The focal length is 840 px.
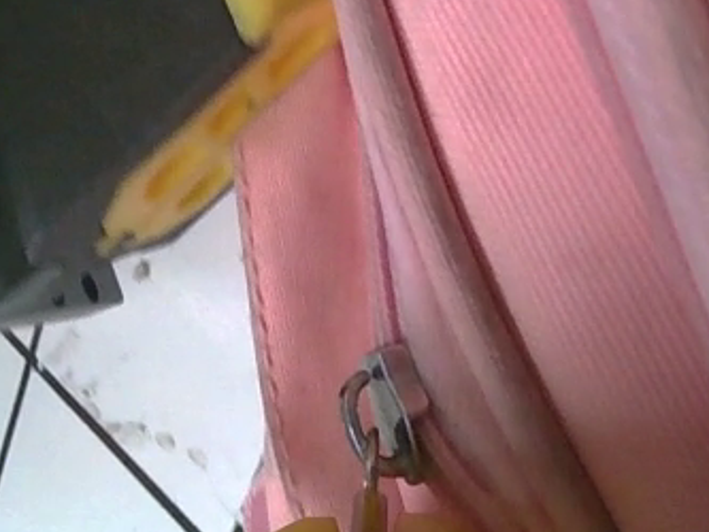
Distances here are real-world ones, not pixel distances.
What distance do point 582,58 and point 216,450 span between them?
16.5 centimetres

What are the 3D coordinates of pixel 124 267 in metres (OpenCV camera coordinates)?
(-0.064, 0.000, 0.235)

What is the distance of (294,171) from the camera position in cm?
11.6

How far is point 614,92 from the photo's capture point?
0.225 feet

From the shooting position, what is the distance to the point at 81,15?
94 millimetres

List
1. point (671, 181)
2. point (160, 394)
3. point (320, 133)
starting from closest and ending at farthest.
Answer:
point (671, 181), point (320, 133), point (160, 394)

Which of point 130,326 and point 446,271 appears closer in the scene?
point 446,271

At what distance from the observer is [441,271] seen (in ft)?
0.269

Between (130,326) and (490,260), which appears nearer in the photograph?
(490,260)

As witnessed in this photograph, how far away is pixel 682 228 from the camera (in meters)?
0.066

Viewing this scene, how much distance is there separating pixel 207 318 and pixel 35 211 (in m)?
0.121

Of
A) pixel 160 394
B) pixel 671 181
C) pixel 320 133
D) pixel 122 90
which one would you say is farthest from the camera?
pixel 160 394

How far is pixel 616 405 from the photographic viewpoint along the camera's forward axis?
73 millimetres

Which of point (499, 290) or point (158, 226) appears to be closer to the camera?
point (499, 290)

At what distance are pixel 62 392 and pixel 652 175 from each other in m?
0.224

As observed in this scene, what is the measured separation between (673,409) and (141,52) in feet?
0.219

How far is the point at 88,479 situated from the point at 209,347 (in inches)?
2.70

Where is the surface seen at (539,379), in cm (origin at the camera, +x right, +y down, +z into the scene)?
(1.7, 1.1, 7.9)

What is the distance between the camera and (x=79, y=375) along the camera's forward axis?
0.249m

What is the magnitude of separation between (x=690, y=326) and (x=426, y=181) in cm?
2.8

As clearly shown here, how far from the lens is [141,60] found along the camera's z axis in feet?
0.310

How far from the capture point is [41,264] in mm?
100

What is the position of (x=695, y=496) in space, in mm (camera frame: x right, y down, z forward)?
(28, 19, 70)
